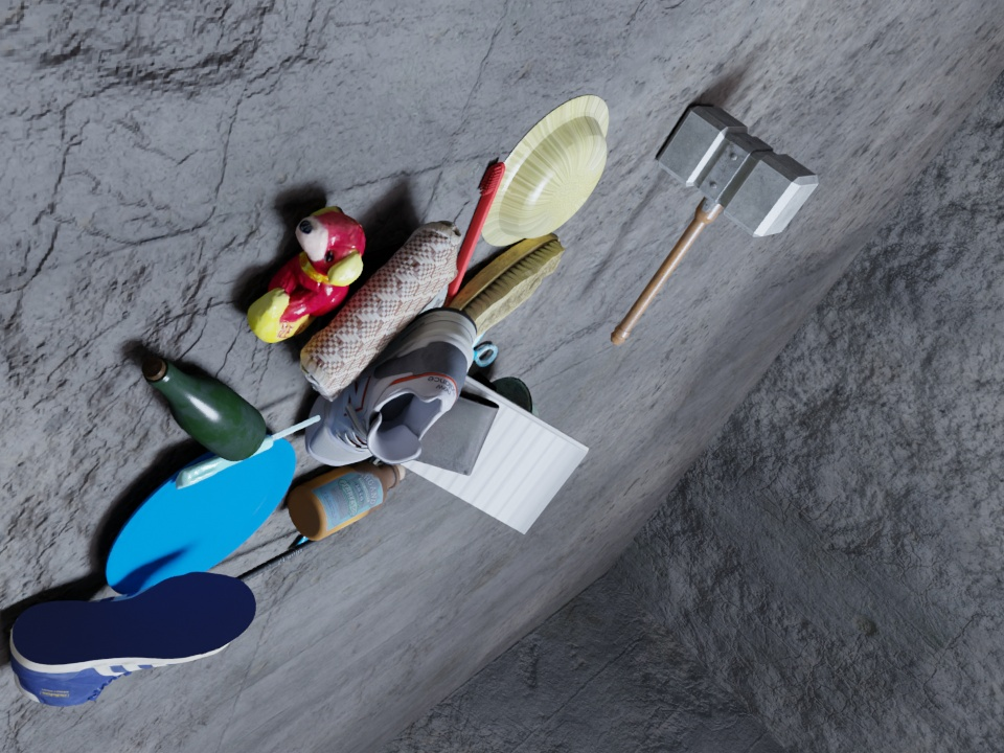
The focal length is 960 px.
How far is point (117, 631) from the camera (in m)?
0.907
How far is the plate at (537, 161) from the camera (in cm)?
100.0
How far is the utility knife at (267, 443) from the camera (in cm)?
91.1
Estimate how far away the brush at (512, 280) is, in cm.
107.1
